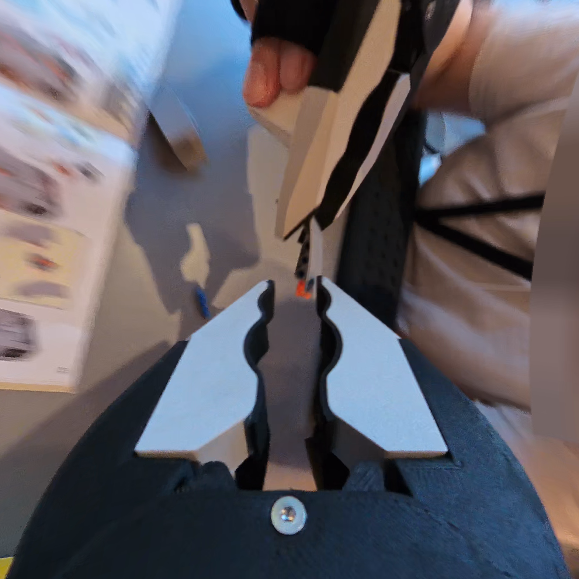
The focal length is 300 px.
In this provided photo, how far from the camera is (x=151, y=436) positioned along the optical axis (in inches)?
2.58

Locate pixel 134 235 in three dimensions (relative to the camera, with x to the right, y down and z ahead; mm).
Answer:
(-118, -39, 234)

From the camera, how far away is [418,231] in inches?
16.03

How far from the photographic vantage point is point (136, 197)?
0.237 metres

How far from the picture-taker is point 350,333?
3.79 inches

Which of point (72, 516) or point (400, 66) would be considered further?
point (400, 66)

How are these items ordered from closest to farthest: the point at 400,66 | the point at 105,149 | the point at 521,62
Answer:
the point at 400,66 < the point at 105,149 < the point at 521,62

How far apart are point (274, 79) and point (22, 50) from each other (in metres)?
0.183

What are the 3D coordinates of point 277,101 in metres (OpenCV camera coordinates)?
(-0.005, -0.083, 0.140)

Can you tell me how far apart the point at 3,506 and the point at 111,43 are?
319mm

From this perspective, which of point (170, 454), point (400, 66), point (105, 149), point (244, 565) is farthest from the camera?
point (105, 149)

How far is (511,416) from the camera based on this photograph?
0.856ft

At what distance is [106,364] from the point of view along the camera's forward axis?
216mm

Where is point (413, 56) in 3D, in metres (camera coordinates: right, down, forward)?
(0.062, -0.114, 0.154)

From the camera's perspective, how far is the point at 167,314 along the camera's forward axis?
0.792ft

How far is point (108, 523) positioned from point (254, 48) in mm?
167

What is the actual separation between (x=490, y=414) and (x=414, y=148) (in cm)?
33.7

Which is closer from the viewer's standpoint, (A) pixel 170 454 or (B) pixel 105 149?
(A) pixel 170 454

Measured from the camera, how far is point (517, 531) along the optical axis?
4.7cm

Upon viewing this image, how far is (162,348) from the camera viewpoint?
0.237 metres

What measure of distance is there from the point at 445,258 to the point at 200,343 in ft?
1.155
